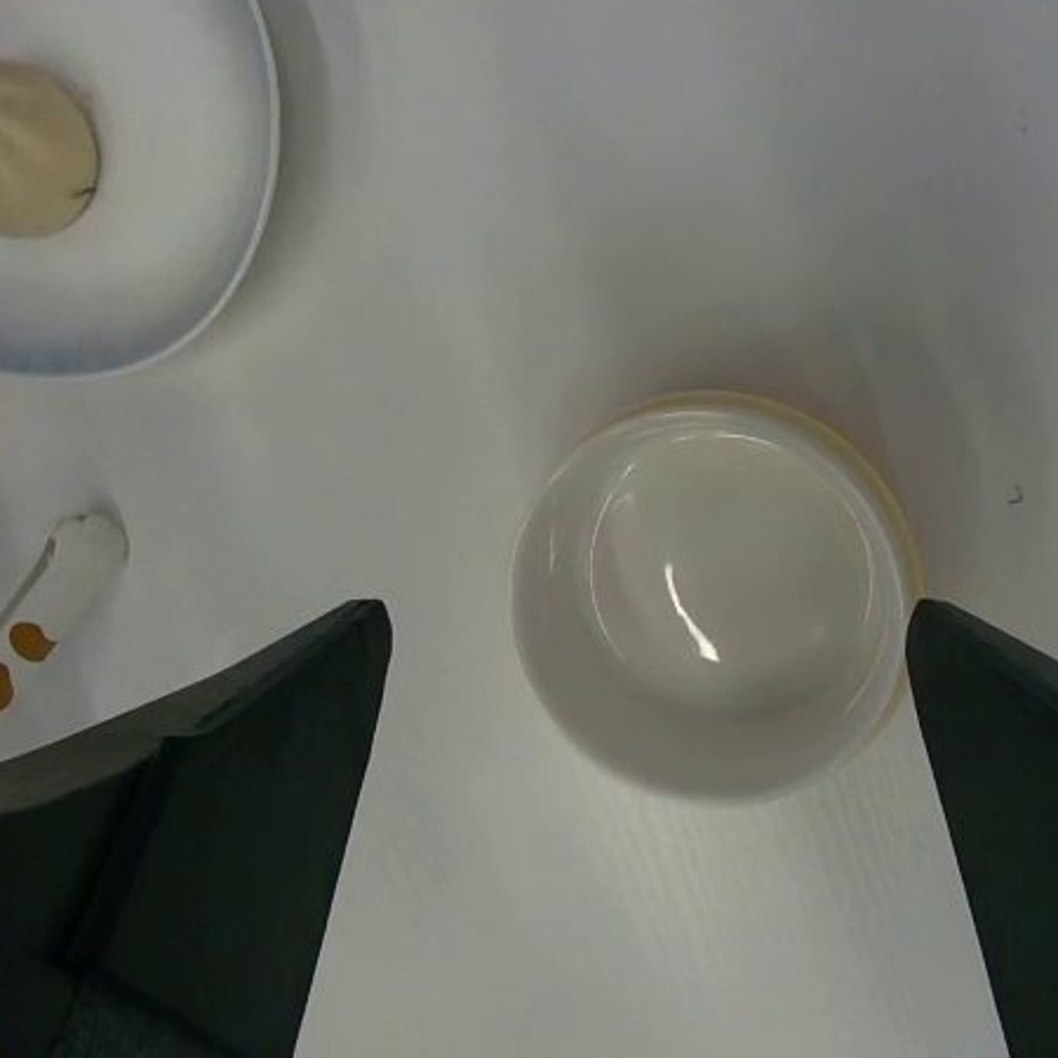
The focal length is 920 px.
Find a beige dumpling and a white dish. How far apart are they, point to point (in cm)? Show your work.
Beige dumpling: pixel (12, 151), depth ~ 31.0 cm
White dish: pixel (718, 570), depth ~ 29.3 cm
Gap across the image ~ 27.8 cm
Depth gap = 31.0 - 29.3 = 1.7 cm
Straight-line distance = sqrt(gap across the image**2 + depth gap**2) = sqrt(27.8**2 + 1.7**2) = 27.9 cm
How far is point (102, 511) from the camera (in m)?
0.363
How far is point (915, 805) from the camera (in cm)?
29.1
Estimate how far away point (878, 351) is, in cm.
27.6
